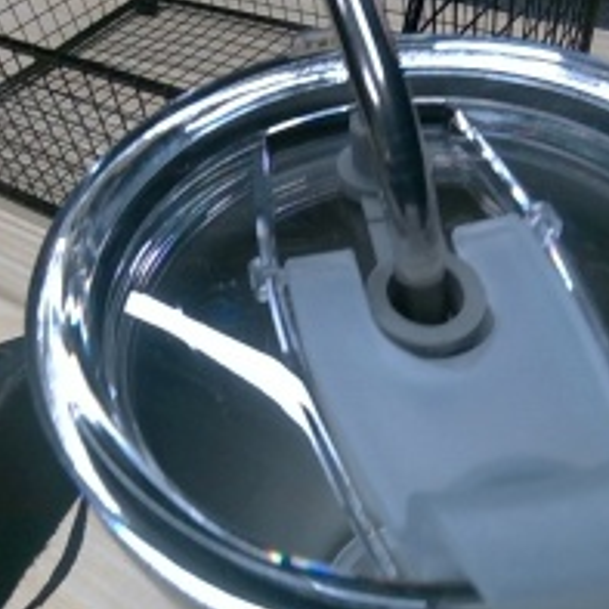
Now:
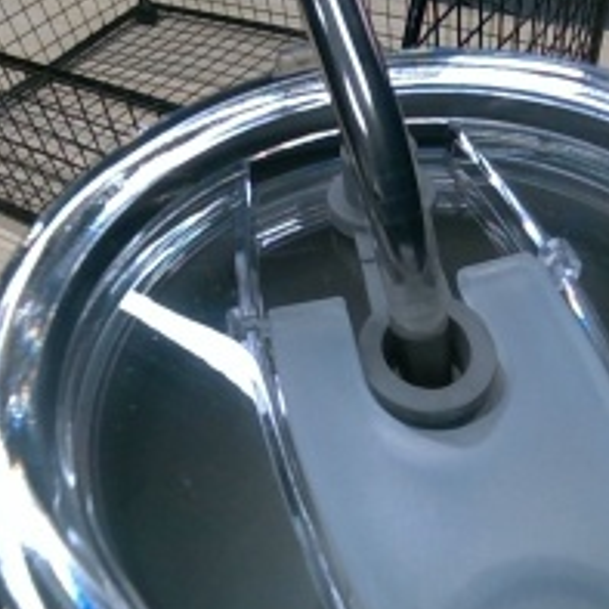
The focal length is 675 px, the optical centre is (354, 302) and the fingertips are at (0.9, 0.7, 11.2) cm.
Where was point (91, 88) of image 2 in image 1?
[99, 72]
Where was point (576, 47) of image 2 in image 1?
[567, 43]
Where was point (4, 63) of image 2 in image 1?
[13, 47]
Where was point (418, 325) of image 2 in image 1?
[418, 274]
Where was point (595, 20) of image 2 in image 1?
[586, 17]
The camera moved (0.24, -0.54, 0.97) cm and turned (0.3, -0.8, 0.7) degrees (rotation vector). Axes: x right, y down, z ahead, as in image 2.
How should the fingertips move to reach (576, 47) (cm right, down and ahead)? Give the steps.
Match in image 1: (567, 43)
Lens distortion: small
Corrected for the turn = (567, 43) rotated by (-0.3, 0.8, -0.7) degrees = (574, 43)
Parallax in y = 43 - 47 = -4 px, too small to triangulate
Estimated depth ~ 32.5 cm
Right of the camera = (x - centre x) * depth / focal length = (576 - 354) * 32.5 / 675 = 10.7 cm
Down from the camera = (y - centre y) * depth / focal length = (47 - 302) * 32.5 / 675 = -12.3 cm
From the fingertips = (right, down, depth) - fingertips = (10.7, -12.3, 32.5) - (0.9, 0.7, 11.2) = (9.8, -13.0, 21.3) cm
Between the fingers? no
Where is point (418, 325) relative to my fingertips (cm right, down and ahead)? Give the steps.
Match in image 1: (418, 274)
Lens distortion: small
Corrected for the turn = (418, 274) rotated by (-0.3, 0.8, -0.7) degrees = (427, 277)
Parallax in y = 277 - 325 = -48 px
Pixels from centre = 277 - 302 = -25 px
Depth = (focal length * move down - pixels from centre * move ahead) / parallax = (675 * (-0.54) - (-25) * 0.97) / (-48) = (-364.5 - (-24.25)) / (-48) = -340.25 / (-48) = 7.1 cm
Right of the camera = (x - centre x) * depth / focal length = (418 - 354) * 7.1 / 675 = 0.7 cm
Down from the camera = (y - centre y) * depth / focal length = (325 - 302) * 7.1 / 675 = 0.2 cm
From the fingertips = (right, down, depth) - fingertips = (0.7, 0.2, 7.1) - (0.9, 0.7, 11.2) = (-0.2, -0.5, -4.1) cm
Between the fingers? maybe
